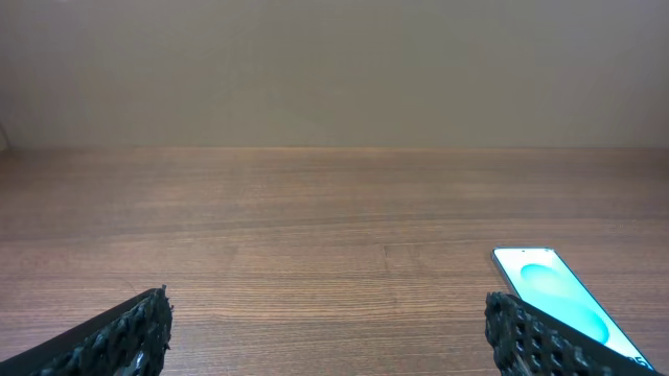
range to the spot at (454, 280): 34.3 cm
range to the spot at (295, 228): 41.5 cm
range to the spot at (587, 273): 35.3 cm
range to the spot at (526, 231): 41.5 cm
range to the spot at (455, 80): 58.2 cm
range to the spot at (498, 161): 59.0 cm
